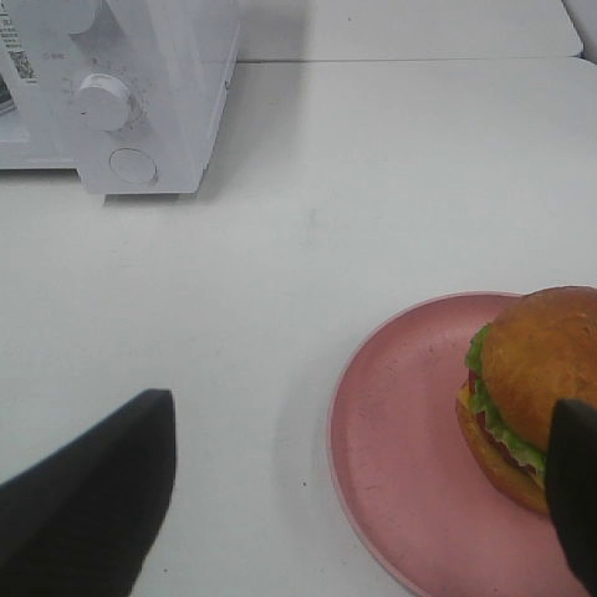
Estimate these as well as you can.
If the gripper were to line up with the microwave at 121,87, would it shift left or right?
left
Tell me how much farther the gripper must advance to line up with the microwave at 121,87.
37.1 centimeters
